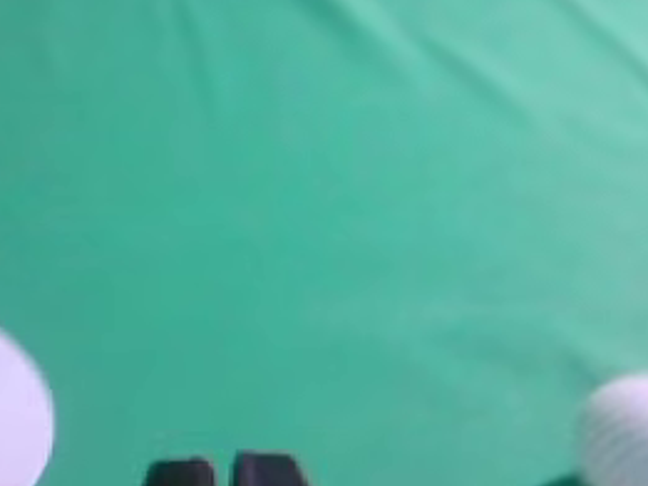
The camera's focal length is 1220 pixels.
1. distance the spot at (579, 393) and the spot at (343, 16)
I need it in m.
Roughly 0.329 m
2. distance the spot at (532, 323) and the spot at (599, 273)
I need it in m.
Roughly 0.047 m
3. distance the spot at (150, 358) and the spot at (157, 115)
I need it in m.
Roughly 0.183 m
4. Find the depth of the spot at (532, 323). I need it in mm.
Roughly 443 mm
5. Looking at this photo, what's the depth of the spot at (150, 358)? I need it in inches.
Roughly 15.9 in
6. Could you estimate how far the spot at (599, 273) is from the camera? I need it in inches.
Roughly 18.7 in
